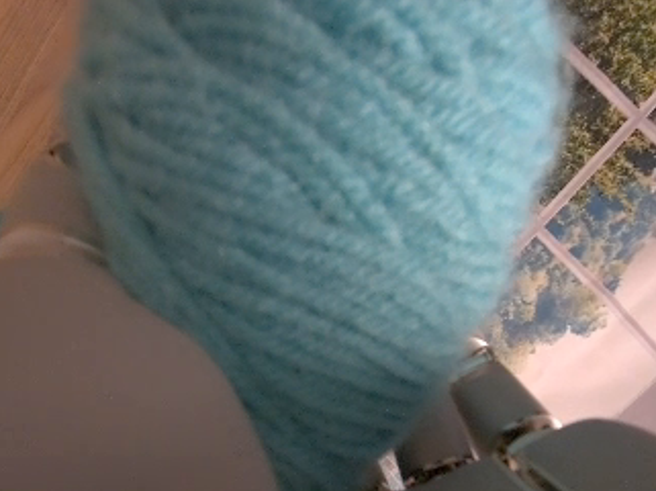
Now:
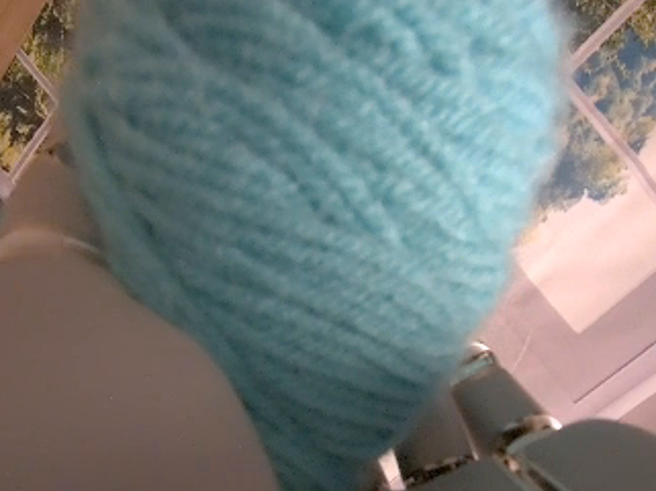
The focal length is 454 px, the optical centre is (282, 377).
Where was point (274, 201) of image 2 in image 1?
moved
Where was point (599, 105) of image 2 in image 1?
[573, 251]
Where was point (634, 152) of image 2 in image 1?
[610, 291]
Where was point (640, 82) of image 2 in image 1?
[609, 231]
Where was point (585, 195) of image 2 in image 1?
[568, 330]
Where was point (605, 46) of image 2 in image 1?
[573, 200]
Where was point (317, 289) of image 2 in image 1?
moved
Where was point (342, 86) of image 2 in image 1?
moved
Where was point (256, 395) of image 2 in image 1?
moved
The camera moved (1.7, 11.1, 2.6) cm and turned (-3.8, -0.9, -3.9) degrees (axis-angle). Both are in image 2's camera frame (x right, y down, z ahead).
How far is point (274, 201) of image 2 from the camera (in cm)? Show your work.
Same point in image 1: it moved, so can't triangulate
Depth by eye ≈ 7.0 cm
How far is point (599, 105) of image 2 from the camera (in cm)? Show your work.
Same point in image 1: (573, 251)
Lens distortion: small, but non-square pixels can throw off triangulation
Depth by eye ≈ 44.4 cm
